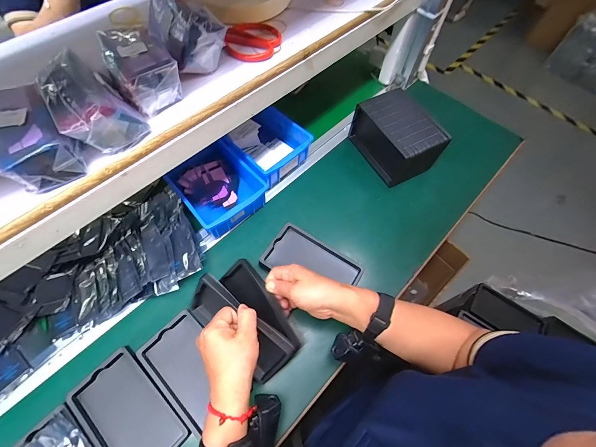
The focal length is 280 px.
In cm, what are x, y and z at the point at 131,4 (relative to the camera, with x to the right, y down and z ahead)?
(-25.7, -33.9, 43.5)

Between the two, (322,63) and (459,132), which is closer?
(322,63)

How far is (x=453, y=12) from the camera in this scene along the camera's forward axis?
1934 mm

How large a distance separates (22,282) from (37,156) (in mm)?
320

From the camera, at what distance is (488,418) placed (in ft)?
0.742

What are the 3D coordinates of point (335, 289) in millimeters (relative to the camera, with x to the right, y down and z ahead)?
(50, 90, 381)

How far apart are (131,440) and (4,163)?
0.373m

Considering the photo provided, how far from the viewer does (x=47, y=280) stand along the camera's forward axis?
1.493 feet

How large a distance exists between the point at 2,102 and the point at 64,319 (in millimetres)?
320

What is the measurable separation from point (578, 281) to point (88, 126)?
46.22 inches

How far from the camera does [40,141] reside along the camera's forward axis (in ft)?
0.852

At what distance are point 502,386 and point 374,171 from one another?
0.444m

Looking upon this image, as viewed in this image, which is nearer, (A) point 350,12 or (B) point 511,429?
(B) point 511,429

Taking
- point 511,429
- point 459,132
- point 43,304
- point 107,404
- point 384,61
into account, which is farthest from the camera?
point 459,132

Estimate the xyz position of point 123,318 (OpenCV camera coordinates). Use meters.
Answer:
(-0.278, 0.152, 0.446)

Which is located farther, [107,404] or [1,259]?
[107,404]

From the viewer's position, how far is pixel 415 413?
26.1 cm

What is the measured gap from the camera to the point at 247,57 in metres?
0.404

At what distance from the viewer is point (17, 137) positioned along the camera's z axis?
0.260 metres

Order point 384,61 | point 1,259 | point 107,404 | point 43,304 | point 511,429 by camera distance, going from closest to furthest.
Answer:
point 511,429 < point 1,259 < point 107,404 < point 43,304 < point 384,61

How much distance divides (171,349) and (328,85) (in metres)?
0.814

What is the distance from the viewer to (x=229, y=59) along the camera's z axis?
1.309ft

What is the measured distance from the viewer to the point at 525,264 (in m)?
0.868
